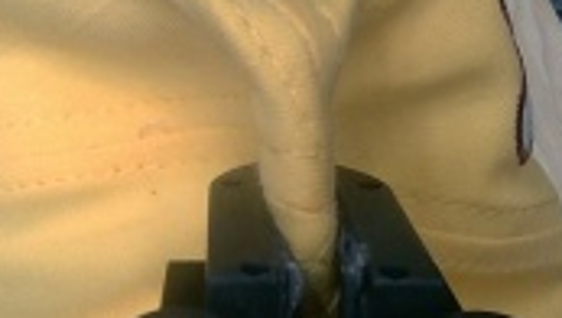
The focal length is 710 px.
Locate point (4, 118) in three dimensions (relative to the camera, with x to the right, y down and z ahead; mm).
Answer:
(-52, -8, 129)

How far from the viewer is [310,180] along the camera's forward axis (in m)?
0.091

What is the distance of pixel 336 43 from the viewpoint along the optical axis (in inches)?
3.77

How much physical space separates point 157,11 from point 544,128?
422 mm

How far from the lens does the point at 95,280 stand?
0.403ft

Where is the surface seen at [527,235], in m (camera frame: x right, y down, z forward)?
(0.053, 0.017, 0.158)

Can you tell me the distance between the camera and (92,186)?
12.4 cm

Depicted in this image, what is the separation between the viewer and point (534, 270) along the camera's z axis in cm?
16.2

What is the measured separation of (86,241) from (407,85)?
0.072 m

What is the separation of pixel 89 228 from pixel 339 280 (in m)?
0.054

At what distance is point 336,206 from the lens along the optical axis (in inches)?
3.78

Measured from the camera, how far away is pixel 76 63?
0.126m

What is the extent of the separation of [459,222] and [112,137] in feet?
0.249

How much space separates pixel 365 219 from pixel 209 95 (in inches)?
1.73

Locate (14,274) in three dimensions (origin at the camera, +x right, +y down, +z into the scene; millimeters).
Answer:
(-50, 22, 127)

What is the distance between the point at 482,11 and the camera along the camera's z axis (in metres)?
0.147

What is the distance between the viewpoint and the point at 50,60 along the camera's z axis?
12.7 cm
